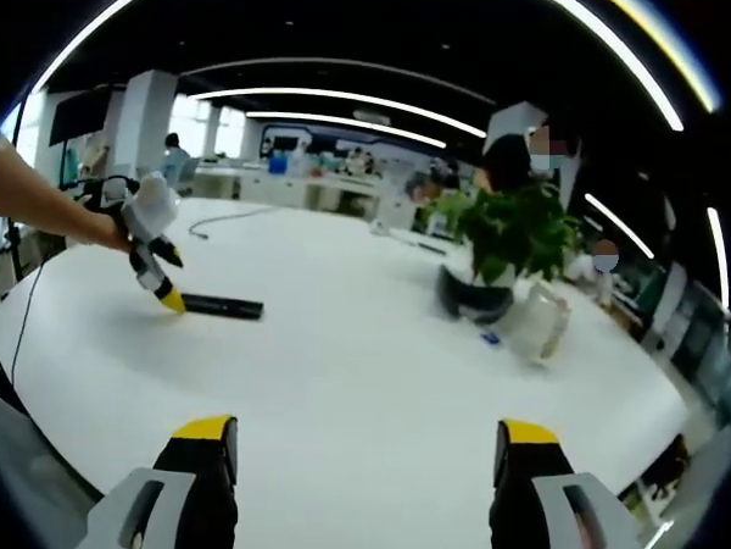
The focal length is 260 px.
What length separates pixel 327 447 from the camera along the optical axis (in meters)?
0.206

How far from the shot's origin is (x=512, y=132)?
2.435 meters

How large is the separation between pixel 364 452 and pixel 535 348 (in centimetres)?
36.9

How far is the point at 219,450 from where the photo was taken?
6.7 cm

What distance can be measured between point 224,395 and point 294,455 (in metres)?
0.102

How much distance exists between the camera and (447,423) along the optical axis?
0.257 m

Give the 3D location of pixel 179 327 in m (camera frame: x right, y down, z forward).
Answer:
(-0.268, 0.070, 0.296)

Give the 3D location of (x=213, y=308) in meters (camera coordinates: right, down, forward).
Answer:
(-0.230, 0.047, 0.341)

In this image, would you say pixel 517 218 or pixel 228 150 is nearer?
pixel 517 218

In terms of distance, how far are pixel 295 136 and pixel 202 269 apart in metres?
4.649

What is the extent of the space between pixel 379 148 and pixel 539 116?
274.2 centimetres

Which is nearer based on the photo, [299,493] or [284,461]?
[299,493]

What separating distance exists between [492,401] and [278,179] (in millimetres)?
2834

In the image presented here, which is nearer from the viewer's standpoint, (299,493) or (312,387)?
(299,493)

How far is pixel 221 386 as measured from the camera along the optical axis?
237 millimetres

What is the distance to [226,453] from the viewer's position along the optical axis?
69 mm

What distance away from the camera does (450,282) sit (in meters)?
0.502

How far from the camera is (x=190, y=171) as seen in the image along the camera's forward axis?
215.3cm

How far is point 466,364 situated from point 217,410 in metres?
0.354

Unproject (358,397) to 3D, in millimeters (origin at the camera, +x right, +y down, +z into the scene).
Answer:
(-8, 141, 275)

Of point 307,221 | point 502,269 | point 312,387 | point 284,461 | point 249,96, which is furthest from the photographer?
point 249,96

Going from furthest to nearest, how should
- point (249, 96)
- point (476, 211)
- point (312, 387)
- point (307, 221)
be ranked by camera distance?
point (249, 96) > point (307, 221) > point (476, 211) > point (312, 387)

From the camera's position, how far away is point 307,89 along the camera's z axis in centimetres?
362.1
